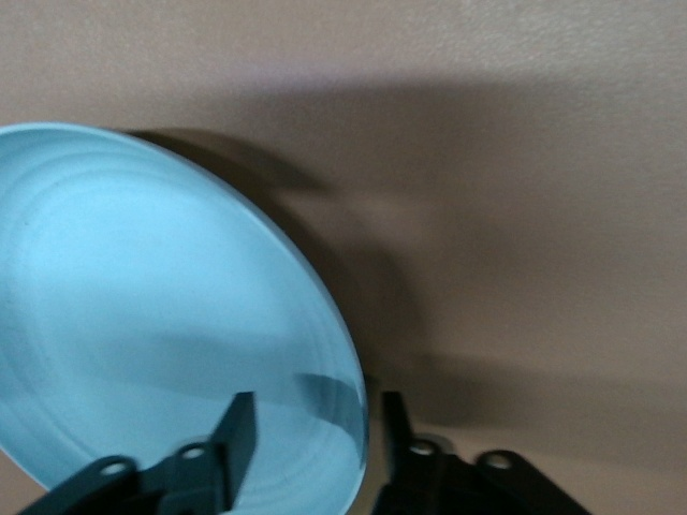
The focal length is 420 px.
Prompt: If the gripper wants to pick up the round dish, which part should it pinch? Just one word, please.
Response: Rim

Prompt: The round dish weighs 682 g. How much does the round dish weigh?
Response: The round dish weighs 682 g.

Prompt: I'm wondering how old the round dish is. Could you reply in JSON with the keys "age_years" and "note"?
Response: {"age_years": null, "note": "The photo can't show how old the dish is."}

Prompt: So how far away from us is the plate at <151, 323> in this picture?
Response: 0.176 meters

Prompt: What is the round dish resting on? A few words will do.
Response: On a brownish surface

